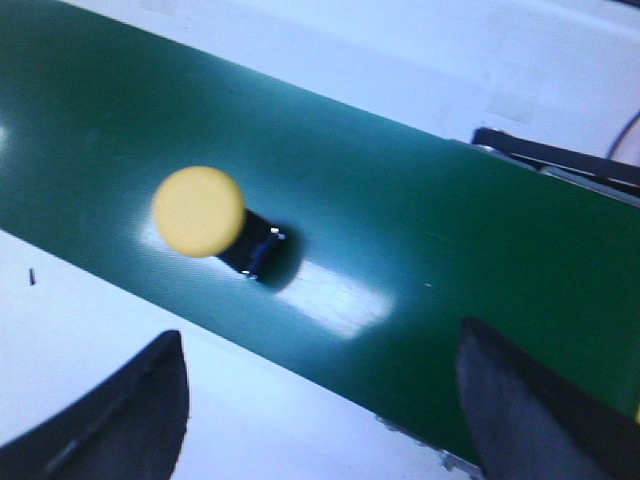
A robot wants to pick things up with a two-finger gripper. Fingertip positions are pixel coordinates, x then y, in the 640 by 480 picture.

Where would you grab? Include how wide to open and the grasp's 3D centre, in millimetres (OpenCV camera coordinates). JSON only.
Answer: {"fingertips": [[183, 281], [258, 169]], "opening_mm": 56, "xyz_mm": [-40, -2, 208]}

